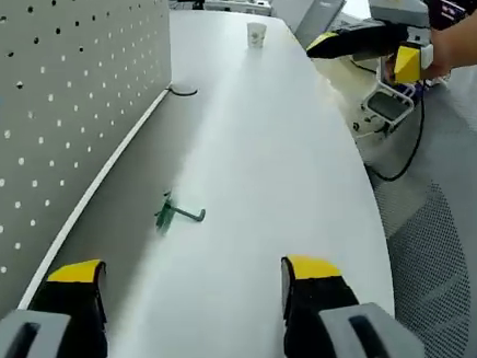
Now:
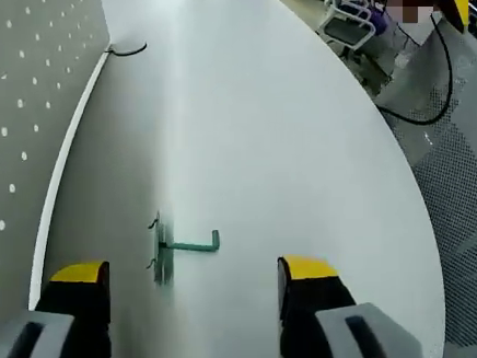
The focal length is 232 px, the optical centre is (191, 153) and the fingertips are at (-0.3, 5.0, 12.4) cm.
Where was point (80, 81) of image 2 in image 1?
[135, 108]
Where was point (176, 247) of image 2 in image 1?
[176, 210]
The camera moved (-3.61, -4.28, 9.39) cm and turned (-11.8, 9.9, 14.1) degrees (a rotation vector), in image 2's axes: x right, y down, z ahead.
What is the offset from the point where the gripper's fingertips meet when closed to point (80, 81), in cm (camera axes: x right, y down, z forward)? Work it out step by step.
Match in image 1: (135, 108)
Lens distortion: too large to triangulate
Depth ~ 22.2 cm
Right of the camera ~ -12.1 cm
Down from the camera ~ -7.8 cm
From the fingertips = (right, down, depth) - fingertips = (-12.1, -7.8, 22.2) - (-0.3, 5.0, 12.4) = (-11.8, -12.8, 9.8) cm
Is that point where the fingertips would close? no
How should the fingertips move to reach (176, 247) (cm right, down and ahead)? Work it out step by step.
Match in image 1: (176, 210)
Lens distortion: small
Corrected for the turn = (176, 210) rotated by (11.8, -9.9, -14.1) degrees = (145, 169)
Parallax in y = 169 - 247 = -78 px
Pixels from centre = 169 - 153 = 16 px
Depth = (focal length * move down - pixels from centre * move ahead) / parallax = (232 * (-4.28) - 16 * 9.39) / (-78) = (-992.96 - 150.24) / (-78) = -1143.2 / (-78) = 14.7 cm
Right of the camera ~ -1.0 cm
Down from the camera ~ 6.3 cm
From the fingertips = (right, down, depth) - fingertips = (-1.0, 6.3, 14.7) - (-0.3, 5.0, 12.4) = (-0.7, 1.3, 2.3) cm
Is that point where the fingertips would close? no
